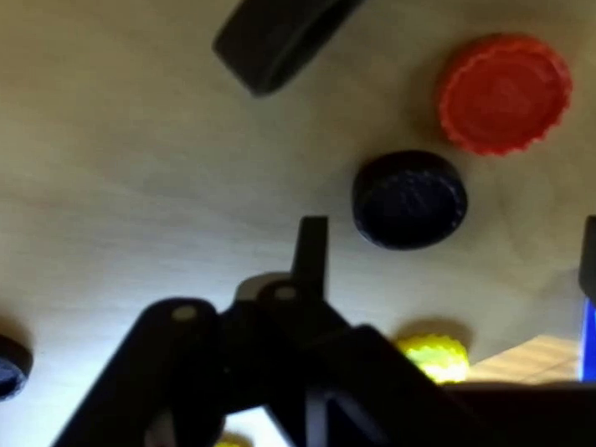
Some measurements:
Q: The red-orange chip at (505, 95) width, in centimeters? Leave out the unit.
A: 3.3
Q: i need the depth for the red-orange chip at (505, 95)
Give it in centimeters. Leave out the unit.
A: 14.7
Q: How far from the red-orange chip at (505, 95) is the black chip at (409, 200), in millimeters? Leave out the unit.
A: 37
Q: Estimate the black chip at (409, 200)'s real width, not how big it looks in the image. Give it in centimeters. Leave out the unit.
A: 3.0
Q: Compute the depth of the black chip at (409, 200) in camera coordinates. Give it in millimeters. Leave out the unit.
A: 163
